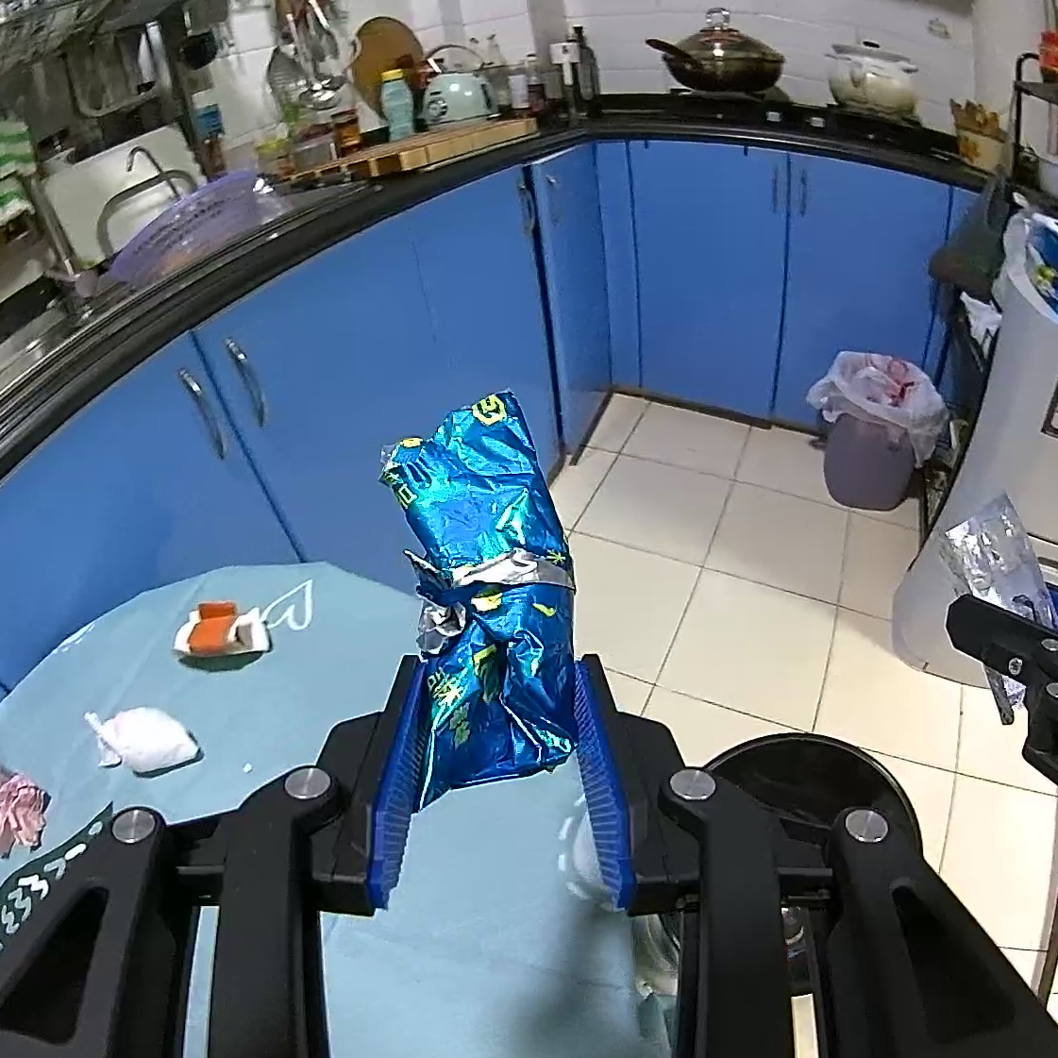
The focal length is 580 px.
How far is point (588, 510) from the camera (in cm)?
132.3
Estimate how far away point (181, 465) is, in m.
0.53
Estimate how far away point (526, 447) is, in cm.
12.8
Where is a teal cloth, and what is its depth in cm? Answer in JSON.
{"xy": [489, 1020], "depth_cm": 20.4}
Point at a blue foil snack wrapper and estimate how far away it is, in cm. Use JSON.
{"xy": [494, 568], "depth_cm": 11.6}
